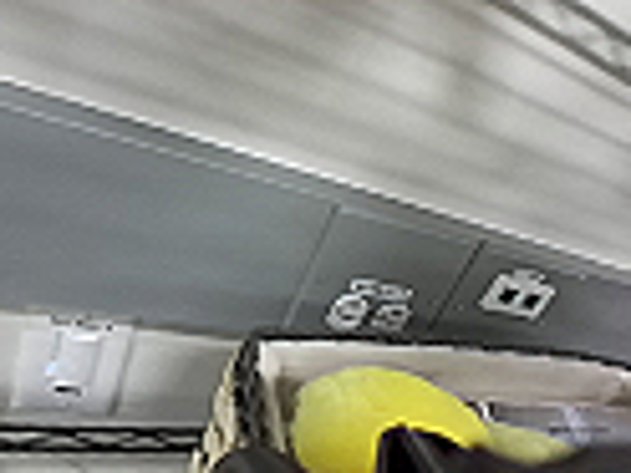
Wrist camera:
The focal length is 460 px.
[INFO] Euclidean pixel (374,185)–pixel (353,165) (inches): 1.0
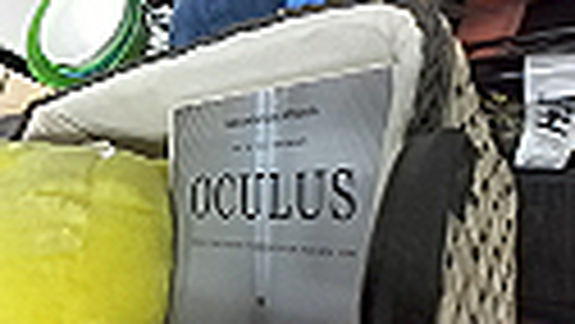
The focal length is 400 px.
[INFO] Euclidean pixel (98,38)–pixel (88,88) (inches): 11.3
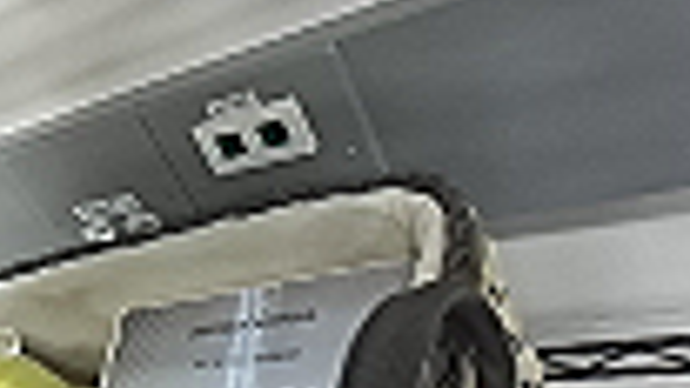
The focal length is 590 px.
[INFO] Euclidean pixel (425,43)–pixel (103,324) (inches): 9.3
